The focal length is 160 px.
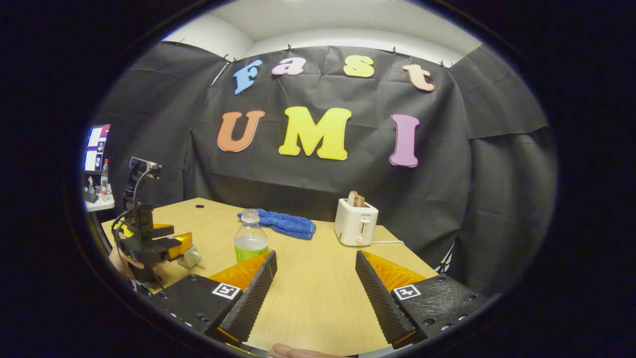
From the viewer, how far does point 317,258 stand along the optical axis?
0.435 m

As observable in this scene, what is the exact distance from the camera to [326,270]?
1.229 ft

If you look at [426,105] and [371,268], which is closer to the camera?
[371,268]

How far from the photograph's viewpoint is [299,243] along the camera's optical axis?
0.523m

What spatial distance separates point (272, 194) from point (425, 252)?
3.001ft

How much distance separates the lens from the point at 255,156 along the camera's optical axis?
0.824 meters

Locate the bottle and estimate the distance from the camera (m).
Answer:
(251, 242), 0.230 m

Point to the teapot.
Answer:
[190,256]

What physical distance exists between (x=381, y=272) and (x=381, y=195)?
67.7cm

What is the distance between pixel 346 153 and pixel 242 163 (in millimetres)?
580

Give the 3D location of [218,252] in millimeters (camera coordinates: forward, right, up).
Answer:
(357, -298, -232)

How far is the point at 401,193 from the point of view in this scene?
0.698 metres

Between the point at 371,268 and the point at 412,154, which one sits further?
the point at 412,154

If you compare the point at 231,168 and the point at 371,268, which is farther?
the point at 231,168

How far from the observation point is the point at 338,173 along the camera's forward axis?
75.0cm

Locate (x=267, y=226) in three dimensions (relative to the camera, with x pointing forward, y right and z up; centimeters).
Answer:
(62.6, -22.4, -20.7)

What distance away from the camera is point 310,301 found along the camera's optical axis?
240 mm

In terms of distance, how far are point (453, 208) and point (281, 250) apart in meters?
0.840

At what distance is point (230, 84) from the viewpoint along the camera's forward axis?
0.885 metres
